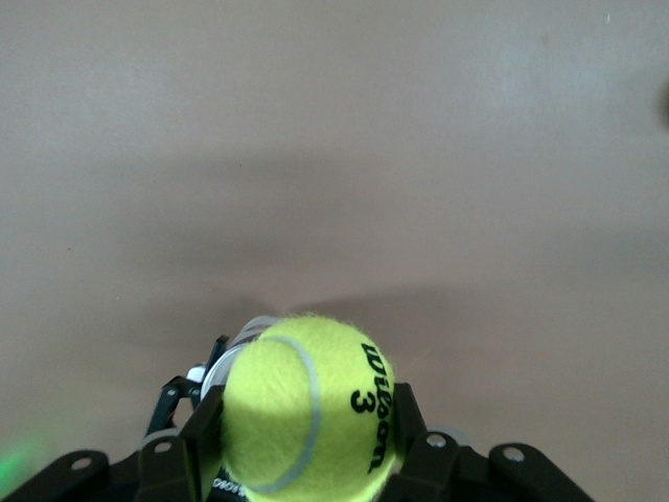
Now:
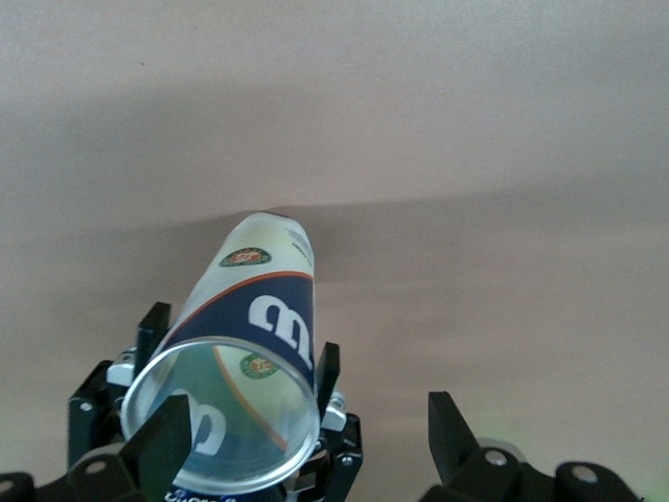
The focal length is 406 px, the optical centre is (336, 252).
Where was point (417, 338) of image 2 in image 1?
[401, 367]
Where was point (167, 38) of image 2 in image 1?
[259, 154]
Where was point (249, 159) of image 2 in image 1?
[297, 227]
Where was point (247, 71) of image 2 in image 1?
[302, 176]
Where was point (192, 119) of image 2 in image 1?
[266, 200]
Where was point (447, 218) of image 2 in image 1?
[425, 280]
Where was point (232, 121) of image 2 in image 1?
[290, 204]
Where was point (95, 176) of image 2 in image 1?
[202, 227]
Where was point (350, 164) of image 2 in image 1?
[361, 237]
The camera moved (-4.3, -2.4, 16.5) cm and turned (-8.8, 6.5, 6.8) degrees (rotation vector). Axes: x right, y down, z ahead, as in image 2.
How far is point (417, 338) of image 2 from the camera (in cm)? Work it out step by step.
Match in image 1: (401, 367)
Lens distortion: small
Corrected for the turn = (401, 367) rotated by (8.8, -6.5, -6.8) degrees = (362, 296)
Parallax in x = 362 − 417 = -55 px
Pixels from centre = 362 − 336 = 26 px
Depth = (focal length × move right − pixels from centre × move ahead) ÷ parallax = (406 × (-4.3) − 26 × 16.5) ÷ (-55) = (-1745.8 − 429) ÷ (-55) = -2174.8 ÷ (-55) = 39.5 cm
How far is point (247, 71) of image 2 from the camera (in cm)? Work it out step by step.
Match in image 1: (302, 176)
Lens distortion: small
Corrected for the turn = (302, 176) rotated by (8.8, -6.5, -6.8) degrees = (239, 115)
Parallax in y = 115 − 71 = 44 px
Pixels from centre = 115 − 252 = -137 px
Depth = (focal length × move down − pixels from centre × move ahead) ÷ parallax = (406 × (-2.4) − (-137) × 16.5) ÷ 44 = (-974.4 − (-2260.5)) ÷ 44 = 1286.1 ÷ 44 = 29.2 cm
